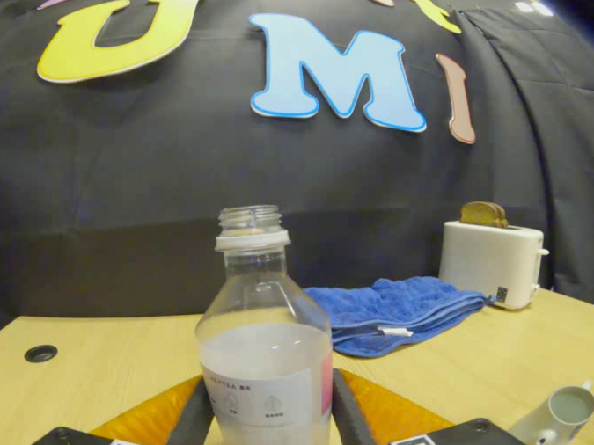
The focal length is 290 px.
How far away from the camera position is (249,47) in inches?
16.58

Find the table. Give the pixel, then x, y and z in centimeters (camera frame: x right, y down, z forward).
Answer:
[96, 363], at (-25.9, 20.4, 25.2)

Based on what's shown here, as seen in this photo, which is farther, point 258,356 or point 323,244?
point 323,244

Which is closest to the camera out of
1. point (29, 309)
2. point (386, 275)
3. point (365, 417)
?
point (365, 417)

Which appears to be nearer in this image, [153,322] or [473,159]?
[153,322]

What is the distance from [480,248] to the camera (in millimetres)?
498

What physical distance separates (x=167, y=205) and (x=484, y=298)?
0.608 meters

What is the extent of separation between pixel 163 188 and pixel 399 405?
0.416 meters

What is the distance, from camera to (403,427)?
6.8 cm

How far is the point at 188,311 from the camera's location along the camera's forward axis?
1.405 ft

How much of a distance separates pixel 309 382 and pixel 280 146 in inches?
16.62

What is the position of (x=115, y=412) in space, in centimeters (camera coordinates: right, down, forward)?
(-17.6, 21.1, 17.3)

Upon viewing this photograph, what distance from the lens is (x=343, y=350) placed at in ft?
1.104

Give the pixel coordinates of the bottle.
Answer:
(267,354)

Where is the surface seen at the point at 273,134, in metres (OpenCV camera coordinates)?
(-0.036, -0.167, 0.448)

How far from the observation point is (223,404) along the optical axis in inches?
3.49

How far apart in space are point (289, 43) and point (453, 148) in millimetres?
473

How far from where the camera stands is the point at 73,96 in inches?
12.29

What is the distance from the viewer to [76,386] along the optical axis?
0.635ft
